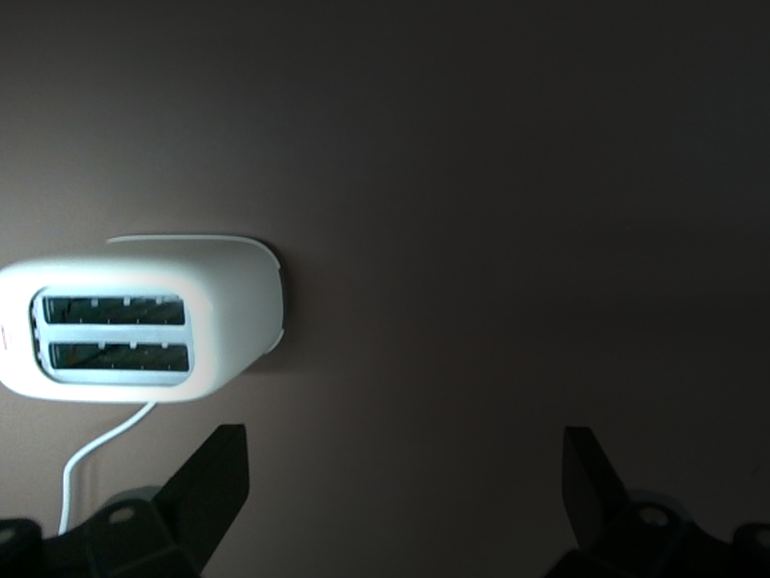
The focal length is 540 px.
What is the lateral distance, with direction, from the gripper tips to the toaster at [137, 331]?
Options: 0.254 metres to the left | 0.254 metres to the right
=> 0.254 metres to the left
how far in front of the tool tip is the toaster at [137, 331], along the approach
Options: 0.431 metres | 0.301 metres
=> 0.301 metres
